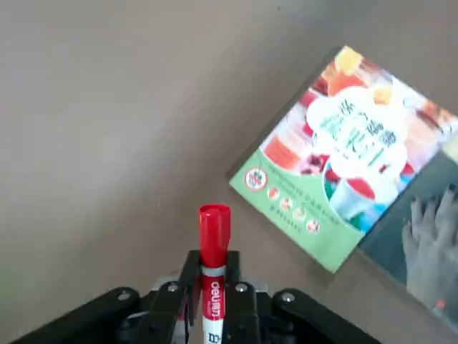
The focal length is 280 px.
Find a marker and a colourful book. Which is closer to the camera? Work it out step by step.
Marker: pixel (213, 215), depth: about 13.9 cm
Colourful book: pixel (344, 152), depth: about 35.4 cm
Comparison: 13.9 < 35.4
Closer to the camera: marker
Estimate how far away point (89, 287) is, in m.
0.40
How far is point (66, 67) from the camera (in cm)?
43.0
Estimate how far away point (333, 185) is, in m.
0.35
